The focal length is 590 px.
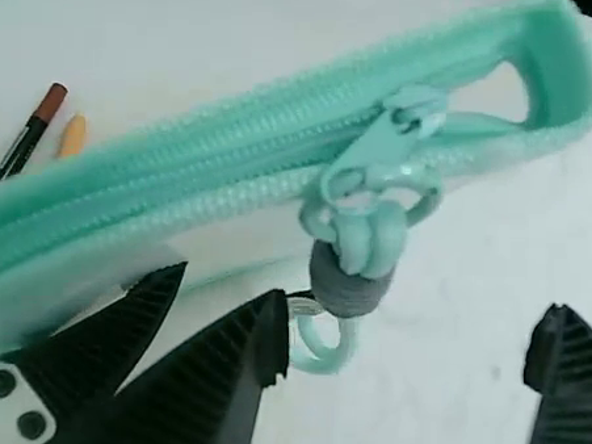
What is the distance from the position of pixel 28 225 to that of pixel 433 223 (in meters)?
0.250

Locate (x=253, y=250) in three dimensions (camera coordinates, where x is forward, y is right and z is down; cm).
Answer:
(30.6, -2.2, 1.5)

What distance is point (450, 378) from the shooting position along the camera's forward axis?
288mm

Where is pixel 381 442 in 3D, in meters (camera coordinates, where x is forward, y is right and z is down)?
(0.272, 0.039, 0.101)

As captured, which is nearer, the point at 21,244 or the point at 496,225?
the point at 21,244

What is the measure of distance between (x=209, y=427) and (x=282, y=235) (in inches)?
8.57

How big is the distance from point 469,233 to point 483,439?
10.9cm

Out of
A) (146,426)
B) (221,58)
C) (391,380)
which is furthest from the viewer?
(221,58)

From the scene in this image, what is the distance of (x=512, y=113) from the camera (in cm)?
36.8

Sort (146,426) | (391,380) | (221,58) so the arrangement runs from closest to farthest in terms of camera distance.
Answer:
(146,426)
(391,380)
(221,58)

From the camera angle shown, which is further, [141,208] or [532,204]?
[532,204]

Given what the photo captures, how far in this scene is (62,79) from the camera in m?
0.359

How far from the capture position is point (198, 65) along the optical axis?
37.1 cm

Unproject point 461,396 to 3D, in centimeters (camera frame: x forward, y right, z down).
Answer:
(28.4, 8.0, 8.4)

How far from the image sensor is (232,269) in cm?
30.4

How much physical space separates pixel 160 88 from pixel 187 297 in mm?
136

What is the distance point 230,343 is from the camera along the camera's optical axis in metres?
0.116

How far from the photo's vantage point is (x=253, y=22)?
0.391 metres

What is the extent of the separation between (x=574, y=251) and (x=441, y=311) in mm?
88

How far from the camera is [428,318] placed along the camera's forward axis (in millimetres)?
302

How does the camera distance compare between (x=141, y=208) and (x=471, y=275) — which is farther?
(x=471, y=275)

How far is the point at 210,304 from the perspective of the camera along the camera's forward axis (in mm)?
296

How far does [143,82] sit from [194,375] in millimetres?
291
